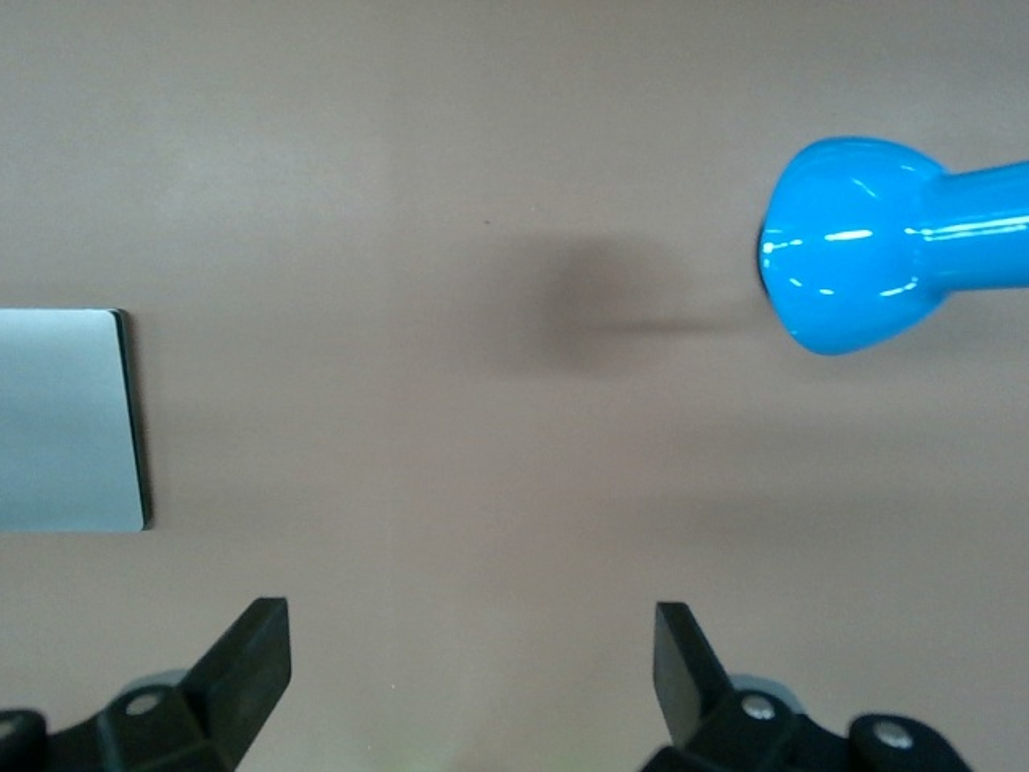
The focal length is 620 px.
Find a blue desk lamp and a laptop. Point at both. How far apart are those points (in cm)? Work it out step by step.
Blue desk lamp: at (851, 245), depth ≈ 30.0 cm
Laptop: at (66, 422), depth ≈ 56.8 cm
Offset across the image ≈ 58.7 cm
Depth offset = 56.8 − 30.0 = 26.8 cm
Distance = √(offset across the image² + depth offset²) = √(58.7² + 26.8²) = 64.5 cm
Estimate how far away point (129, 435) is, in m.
0.571
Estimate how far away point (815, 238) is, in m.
0.309
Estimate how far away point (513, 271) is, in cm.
55.1
